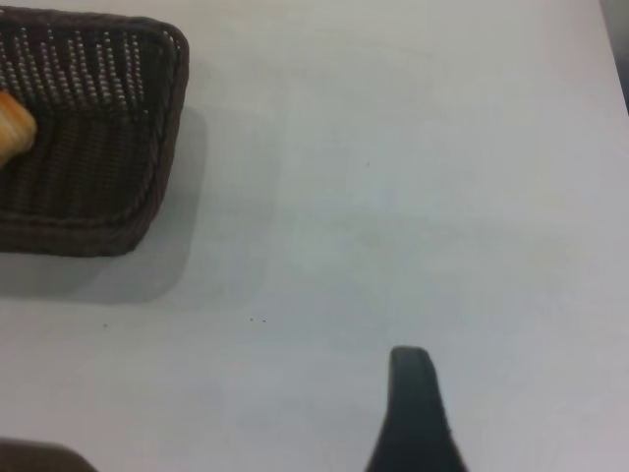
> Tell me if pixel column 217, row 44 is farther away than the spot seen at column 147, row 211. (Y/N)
Y
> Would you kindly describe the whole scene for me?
The photo looks down on a mostly bare, pale surface. A dark woven basket at the upper left holds a golden-brown item that looks like bread, and part of another dark object shows at the lower left corner. A blurry dark gripper finger reaches in from the bottom edge.
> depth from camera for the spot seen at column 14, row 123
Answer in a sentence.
Its depth is about 49.0cm.
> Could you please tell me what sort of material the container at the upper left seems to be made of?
It seems to be made of a dark woven material, such as wicker or plastic made to look like it.
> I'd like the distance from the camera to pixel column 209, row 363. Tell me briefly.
43.5cm or so.
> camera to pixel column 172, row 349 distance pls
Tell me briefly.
Close to 43.9cm.
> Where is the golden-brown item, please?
It is inside the dark woven basket at the left edge of the photo.
